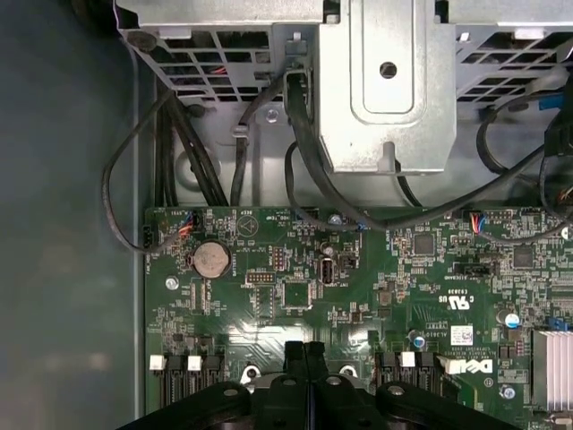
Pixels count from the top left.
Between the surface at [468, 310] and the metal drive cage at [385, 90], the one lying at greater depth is the surface at [468, 310].
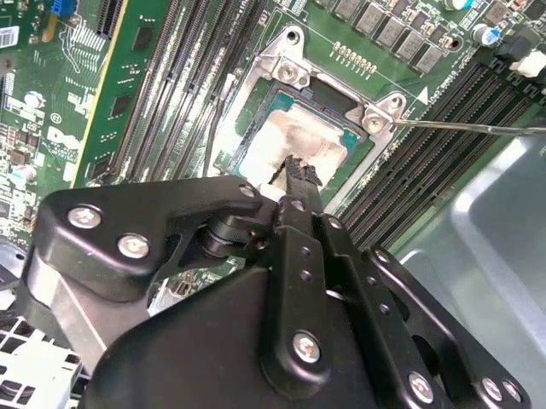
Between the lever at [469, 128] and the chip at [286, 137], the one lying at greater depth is the chip.
